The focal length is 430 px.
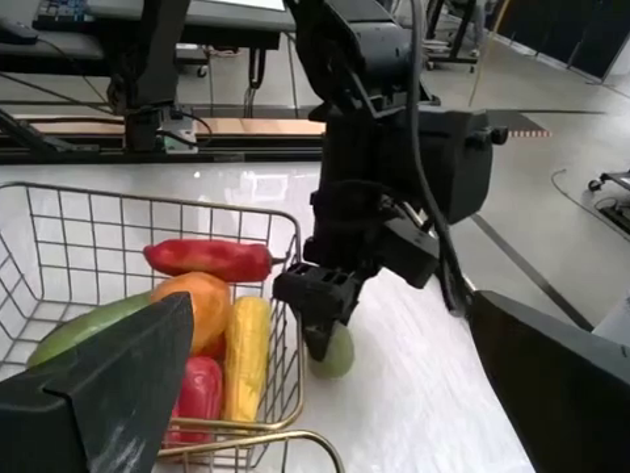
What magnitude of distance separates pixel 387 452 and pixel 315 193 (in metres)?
0.230

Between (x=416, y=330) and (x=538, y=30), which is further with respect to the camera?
(x=538, y=30)

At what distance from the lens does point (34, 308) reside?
415 mm

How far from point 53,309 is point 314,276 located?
11.21 inches

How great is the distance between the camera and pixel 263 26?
0.957 metres

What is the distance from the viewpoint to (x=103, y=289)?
44.9 centimetres

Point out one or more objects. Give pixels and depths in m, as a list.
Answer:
- lime (330, 354): 0.402 m

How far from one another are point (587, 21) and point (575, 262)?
13.098 ft

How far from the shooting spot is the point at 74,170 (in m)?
0.615

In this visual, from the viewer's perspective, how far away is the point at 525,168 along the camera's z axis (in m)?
3.083

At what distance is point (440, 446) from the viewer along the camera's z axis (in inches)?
15.03

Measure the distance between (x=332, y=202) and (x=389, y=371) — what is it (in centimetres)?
19.3

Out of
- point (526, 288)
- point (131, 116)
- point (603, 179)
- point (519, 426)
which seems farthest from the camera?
point (603, 179)

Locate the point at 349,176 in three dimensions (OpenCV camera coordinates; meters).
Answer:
(0.027, -0.047, 0.343)

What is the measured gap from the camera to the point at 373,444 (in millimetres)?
371

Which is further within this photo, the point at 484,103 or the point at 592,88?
the point at 592,88

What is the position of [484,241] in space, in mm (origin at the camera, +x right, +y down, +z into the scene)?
(884, 25, 2273)

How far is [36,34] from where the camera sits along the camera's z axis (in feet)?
2.725
